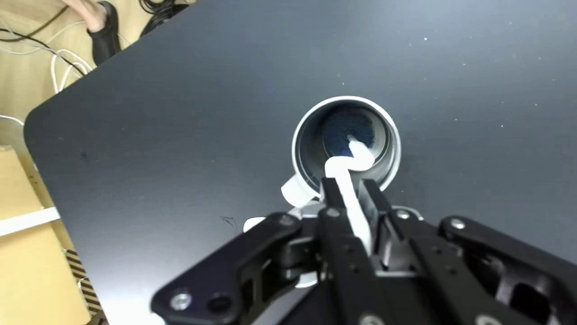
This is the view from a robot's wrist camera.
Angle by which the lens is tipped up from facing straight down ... 16 degrees
